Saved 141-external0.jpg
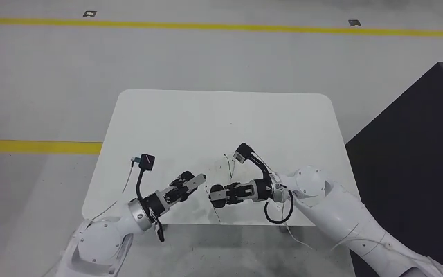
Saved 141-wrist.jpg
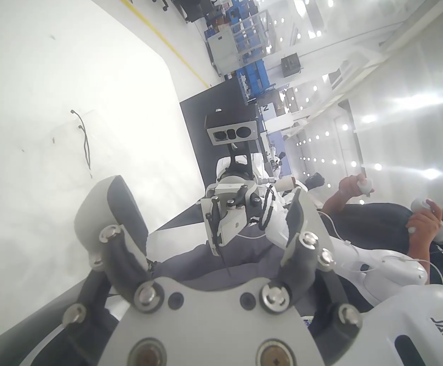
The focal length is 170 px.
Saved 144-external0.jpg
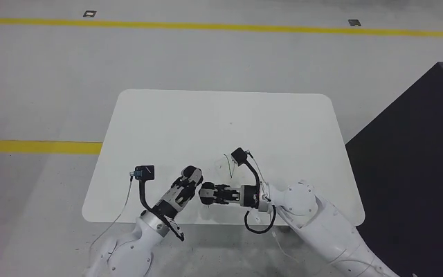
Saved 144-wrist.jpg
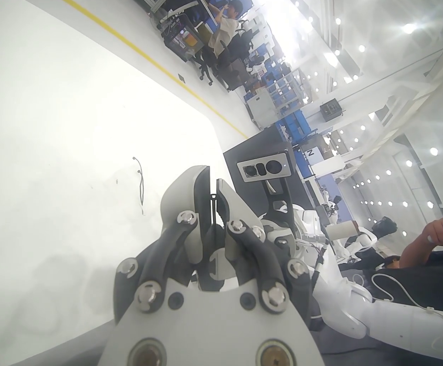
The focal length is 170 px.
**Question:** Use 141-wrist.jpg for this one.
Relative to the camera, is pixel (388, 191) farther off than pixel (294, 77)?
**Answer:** No

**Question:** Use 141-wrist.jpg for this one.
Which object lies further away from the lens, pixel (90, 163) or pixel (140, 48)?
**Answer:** Pixel (140, 48)

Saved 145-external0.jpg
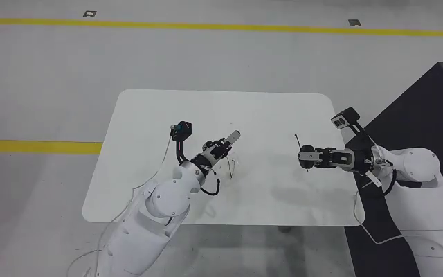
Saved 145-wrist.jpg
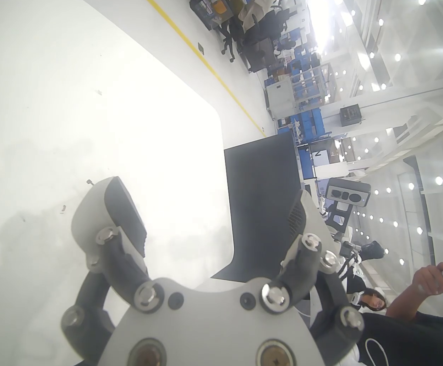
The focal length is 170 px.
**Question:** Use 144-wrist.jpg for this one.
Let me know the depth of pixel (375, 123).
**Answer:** 16.2 ft

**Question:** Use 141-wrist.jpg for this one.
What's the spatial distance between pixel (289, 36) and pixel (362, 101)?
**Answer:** 9.2 ft

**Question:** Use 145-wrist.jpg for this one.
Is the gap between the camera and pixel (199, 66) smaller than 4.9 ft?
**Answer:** No

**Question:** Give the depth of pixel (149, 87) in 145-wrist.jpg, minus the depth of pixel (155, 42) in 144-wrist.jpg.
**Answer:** -5.9 ft

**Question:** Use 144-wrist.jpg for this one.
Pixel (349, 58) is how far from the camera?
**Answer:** 14.7 ft

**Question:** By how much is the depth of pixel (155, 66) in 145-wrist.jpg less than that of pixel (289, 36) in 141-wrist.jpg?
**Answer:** 14.4 ft

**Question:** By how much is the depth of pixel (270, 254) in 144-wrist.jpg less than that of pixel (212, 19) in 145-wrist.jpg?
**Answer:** 7.5 ft

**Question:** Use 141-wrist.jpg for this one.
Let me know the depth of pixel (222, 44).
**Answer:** 16.1 ft

